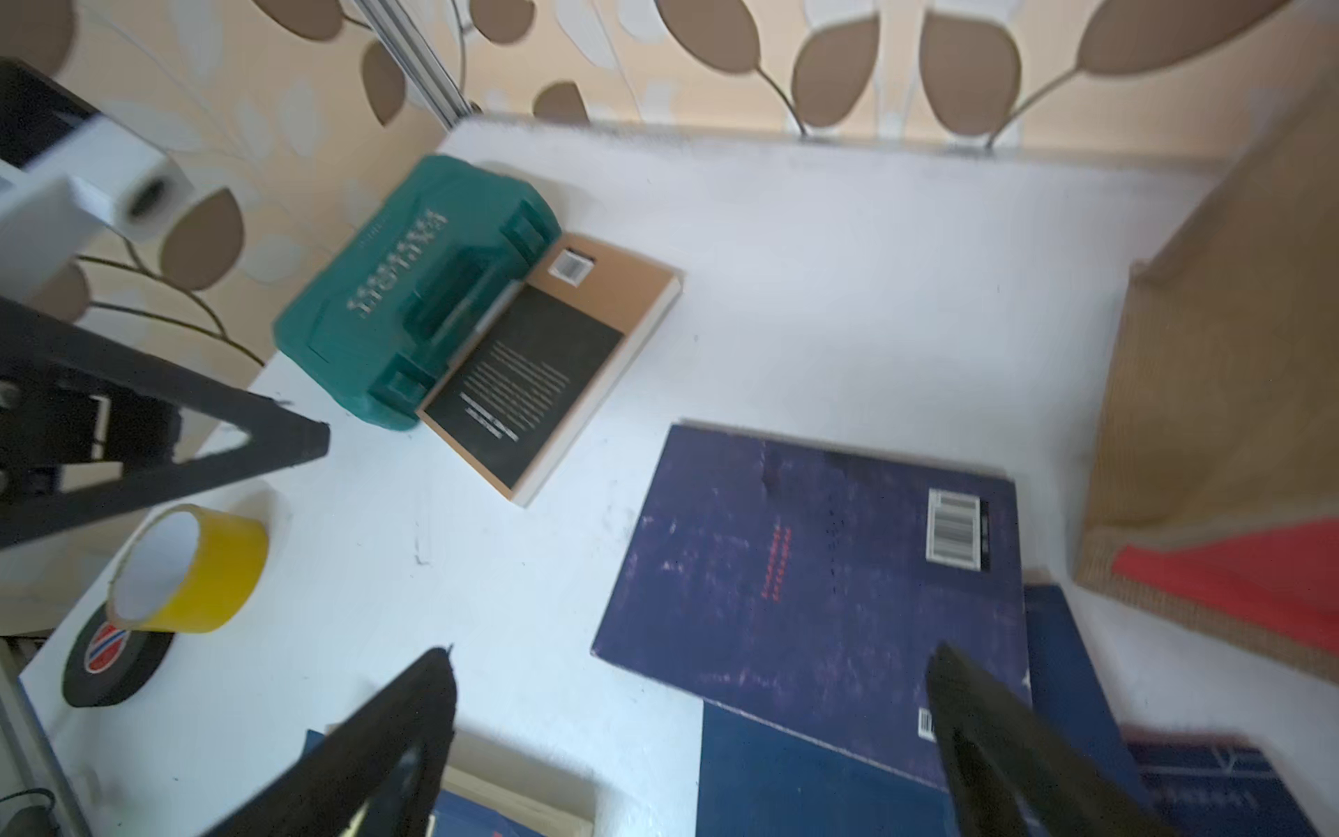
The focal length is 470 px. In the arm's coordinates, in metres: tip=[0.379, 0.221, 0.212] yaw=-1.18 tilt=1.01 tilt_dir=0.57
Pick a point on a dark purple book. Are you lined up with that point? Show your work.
Dark purple book: at (806, 565)
Going straight down, the gripper lands at: (773, 692)
Error right in the picture ≈ 0.023 m
Error up in the picture ≈ 0.059 m
Picture right, in the arm's axes = (cos(yaw), sin(yaw)) = (cos(-1.18), sin(-1.18)) = (0.381, -0.925)
Picture up, in the arm's axes = (-sin(yaw), cos(yaw)) = (0.925, 0.381)
Move = error right * picture right + error up * picture up = 0.023 * (0.381, -0.925) + 0.059 * (0.925, 0.381) = (0.063, 0.001) m
Goal = tip + move = (0.379, 0.221) + (0.063, 0.001) = (0.442, 0.222) m
Length of the move = sqrt(0.063^2 + 0.001^2) = 0.063 m
Lined up (within 0.02 m)? 0.063 >= 0.02, so no
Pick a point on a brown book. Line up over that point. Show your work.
Brown book: at (513, 402)
Going straight down, the gripper lands at: (773, 692)
Error right in the picture ≈ -0.197 m
Error up in the picture ≈ 0.195 m
Picture right, in the arm's axes = (cos(yaw), sin(yaw)) = (cos(-1.18), sin(-1.18)) = (0.381, -0.925)
Picture up, in the arm's axes = (-sin(yaw), cos(yaw)) = (0.925, 0.381)
Move = error right * picture right + error up * picture up = -0.197 * (0.381, -0.925) + 0.195 * (0.925, 0.381) = (0.105, 0.257) m
Goal = tip + move = (0.379, 0.221) + (0.105, 0.257) = (0.484, 0.478) m
Length of the move = sqrt(0.105^2 + 0.257^2) = 0.278 m
Lined up already (within 0.02 m)? 0.278 >= 0.02, so no
